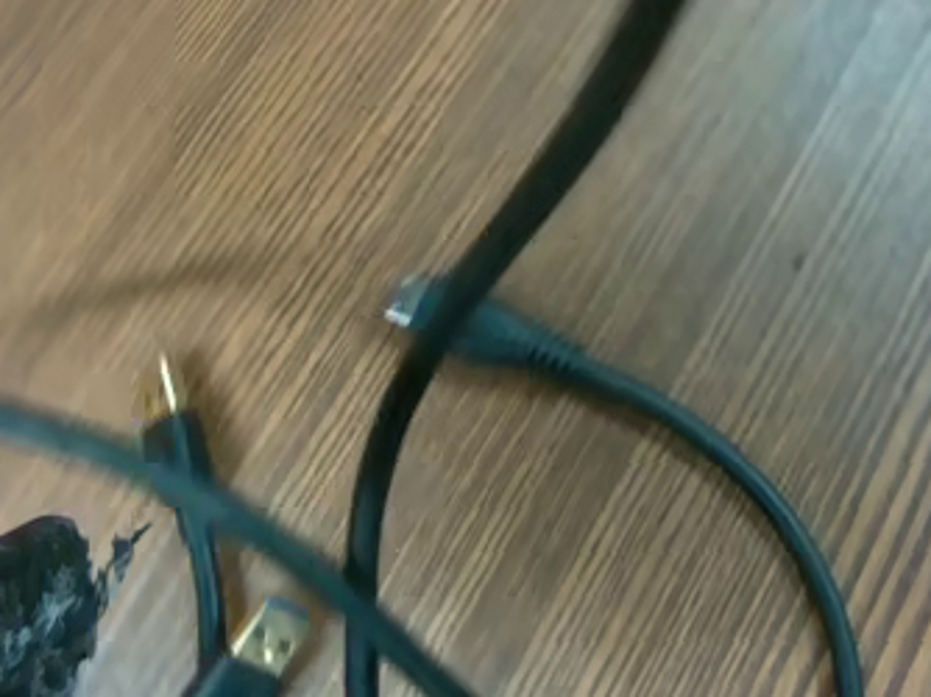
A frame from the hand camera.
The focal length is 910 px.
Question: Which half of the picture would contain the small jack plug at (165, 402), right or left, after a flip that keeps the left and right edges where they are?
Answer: left

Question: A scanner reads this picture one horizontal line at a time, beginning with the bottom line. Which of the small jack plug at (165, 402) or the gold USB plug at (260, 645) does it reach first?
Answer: the gold USB plug

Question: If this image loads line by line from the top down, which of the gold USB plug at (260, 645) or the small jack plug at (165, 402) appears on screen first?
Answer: the small jack plug

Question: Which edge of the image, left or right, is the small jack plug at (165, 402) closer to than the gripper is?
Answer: left

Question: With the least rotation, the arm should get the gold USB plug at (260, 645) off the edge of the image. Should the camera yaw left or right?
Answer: right

